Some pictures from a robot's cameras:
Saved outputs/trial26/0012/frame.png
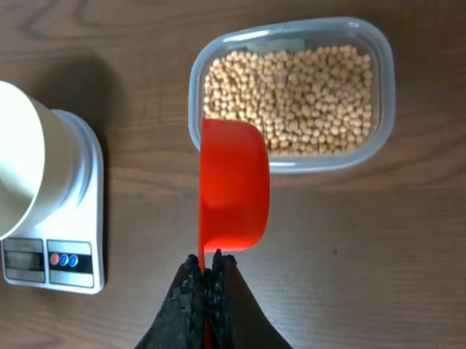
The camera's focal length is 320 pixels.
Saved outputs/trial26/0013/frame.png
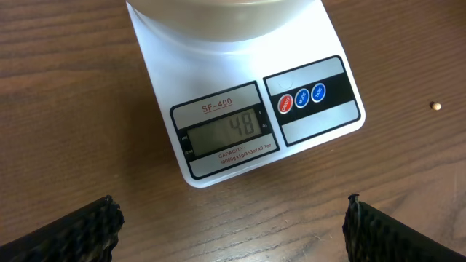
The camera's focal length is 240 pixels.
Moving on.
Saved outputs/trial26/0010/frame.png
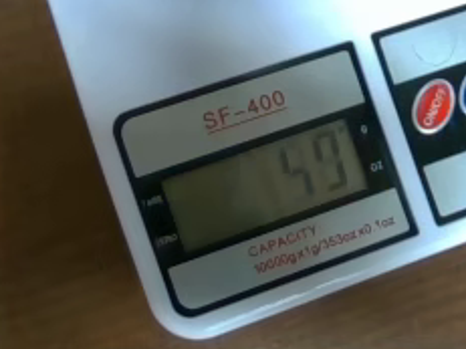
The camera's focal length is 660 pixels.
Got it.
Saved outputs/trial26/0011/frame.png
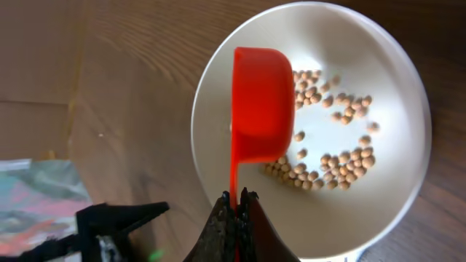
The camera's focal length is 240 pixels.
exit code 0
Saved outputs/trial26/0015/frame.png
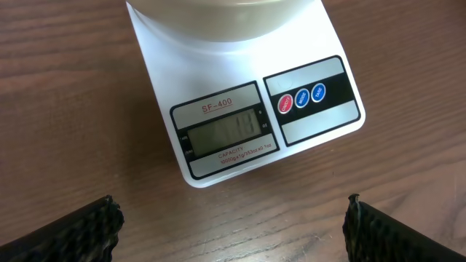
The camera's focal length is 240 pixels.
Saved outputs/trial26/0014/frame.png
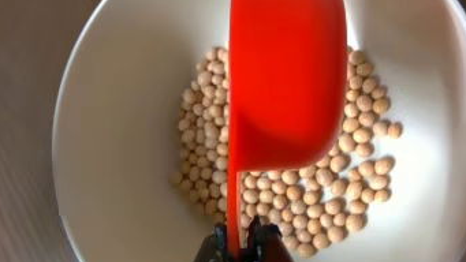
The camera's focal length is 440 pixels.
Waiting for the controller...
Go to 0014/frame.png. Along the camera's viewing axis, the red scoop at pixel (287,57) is 10 cm out.
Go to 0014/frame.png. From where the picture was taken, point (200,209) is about 22 cm away.
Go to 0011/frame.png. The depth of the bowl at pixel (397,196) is 12 cm.
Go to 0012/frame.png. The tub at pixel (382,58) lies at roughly 25 cm from the camera.
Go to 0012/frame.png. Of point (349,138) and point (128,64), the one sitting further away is point (128,64).
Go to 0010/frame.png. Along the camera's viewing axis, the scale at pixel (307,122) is 17 cm out.
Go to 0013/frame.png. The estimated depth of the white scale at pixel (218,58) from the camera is 17 cm.
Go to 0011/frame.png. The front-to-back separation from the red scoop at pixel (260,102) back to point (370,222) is 4 cm.
